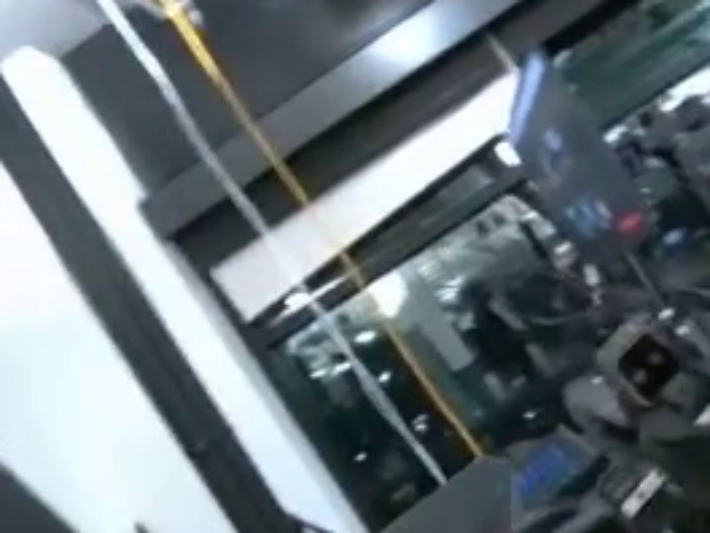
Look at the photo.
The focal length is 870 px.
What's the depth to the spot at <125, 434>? Roughly 392.2 cm
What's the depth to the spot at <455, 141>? Roughly 393.7 cm
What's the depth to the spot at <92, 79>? Roughly 433.2 cm
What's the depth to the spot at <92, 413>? Roughly 387.9 cm
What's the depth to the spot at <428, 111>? Roughly 398.4 cm
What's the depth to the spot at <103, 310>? Roughly 79.3 cm
